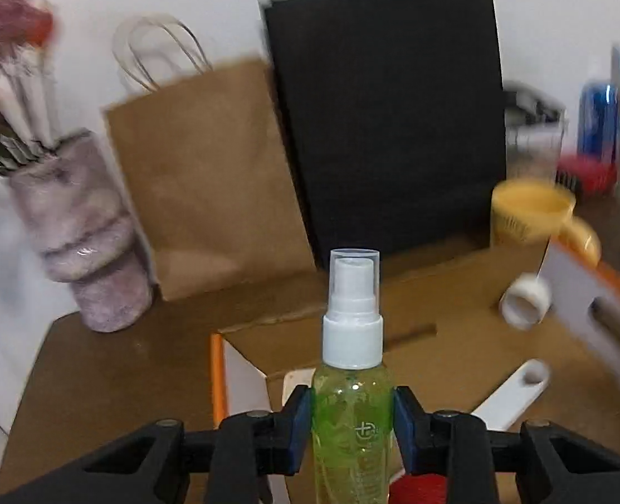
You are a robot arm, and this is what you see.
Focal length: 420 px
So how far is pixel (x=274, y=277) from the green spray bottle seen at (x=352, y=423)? Roughly 400 millimetres.
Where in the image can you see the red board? I don't see a red board.
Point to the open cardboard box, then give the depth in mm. (x=467, y=346), 355 millimetres
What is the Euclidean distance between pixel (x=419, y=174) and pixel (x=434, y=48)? Looks like 151 millimetres.
